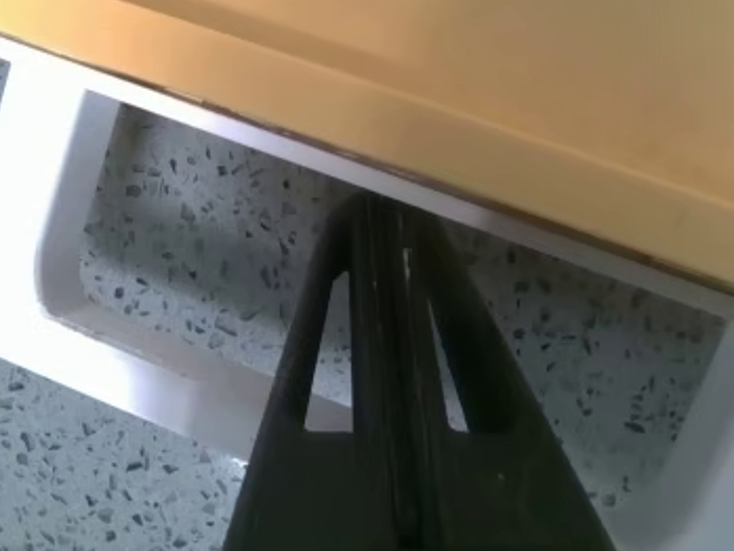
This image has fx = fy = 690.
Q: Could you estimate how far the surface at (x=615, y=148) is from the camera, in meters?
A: Somewhere near 0.076m.
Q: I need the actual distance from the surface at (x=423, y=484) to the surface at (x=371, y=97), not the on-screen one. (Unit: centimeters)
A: They're about 4.2cm apart.
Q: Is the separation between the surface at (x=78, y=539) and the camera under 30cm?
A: yes
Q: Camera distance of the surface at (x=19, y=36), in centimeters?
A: 7.6cm, roughly.
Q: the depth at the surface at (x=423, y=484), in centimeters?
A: I'd estimate 7.4cm.
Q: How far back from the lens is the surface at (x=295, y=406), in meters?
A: It's 0.085m away.
